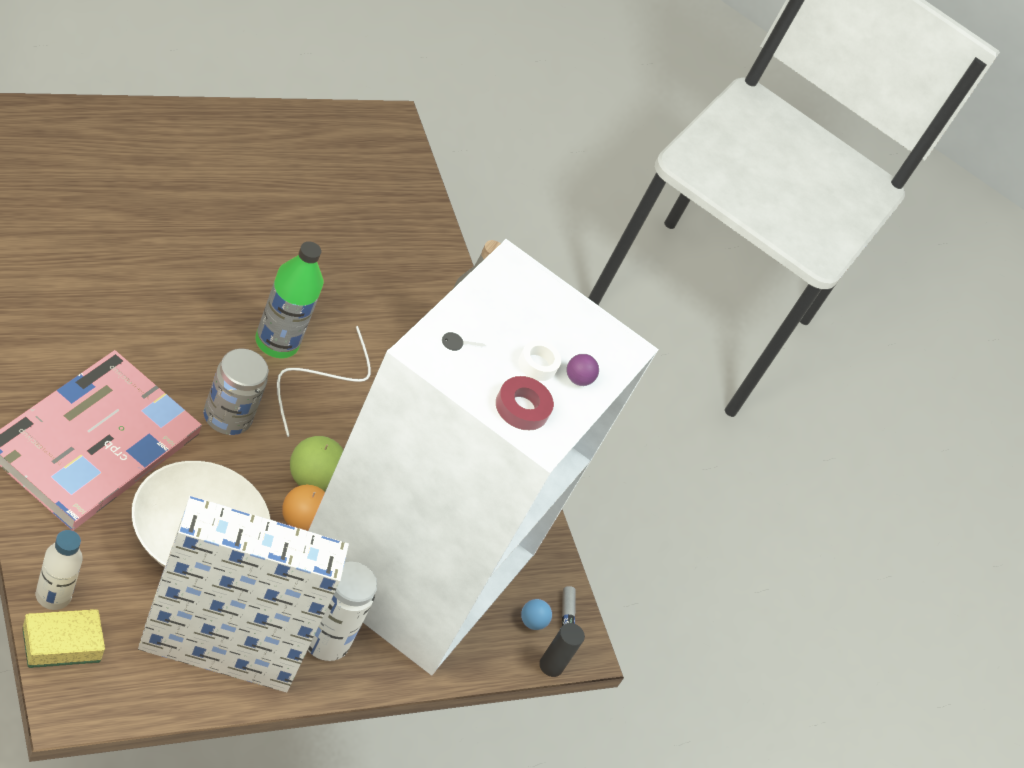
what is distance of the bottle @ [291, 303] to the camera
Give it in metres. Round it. Estimated at 2.7 meters.
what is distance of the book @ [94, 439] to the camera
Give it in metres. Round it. Estimated at 2.6 meters.
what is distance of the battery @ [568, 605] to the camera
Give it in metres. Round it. Estimated at 2.7 meters.
